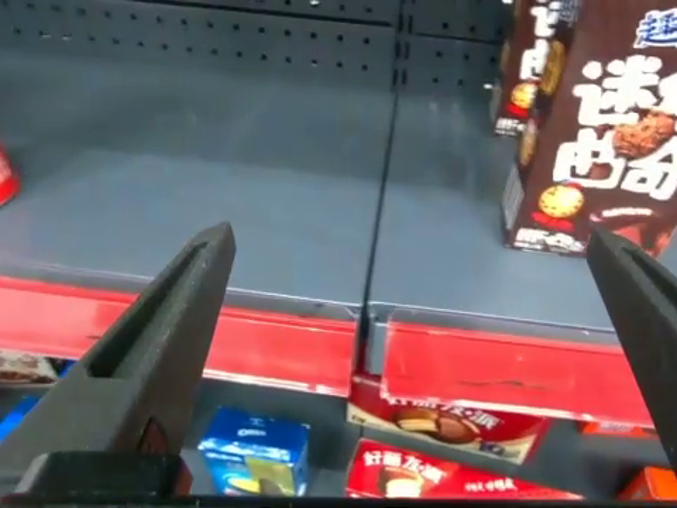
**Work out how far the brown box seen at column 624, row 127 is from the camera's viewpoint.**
22.5cm

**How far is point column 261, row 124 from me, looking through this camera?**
37.5cm

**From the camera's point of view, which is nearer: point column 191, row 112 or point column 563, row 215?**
Point column 563, row 215

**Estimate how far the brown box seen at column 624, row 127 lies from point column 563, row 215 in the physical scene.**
5.8cm

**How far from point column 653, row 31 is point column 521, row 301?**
14.8cm

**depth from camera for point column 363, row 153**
35.2cm

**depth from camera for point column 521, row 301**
25.7cm

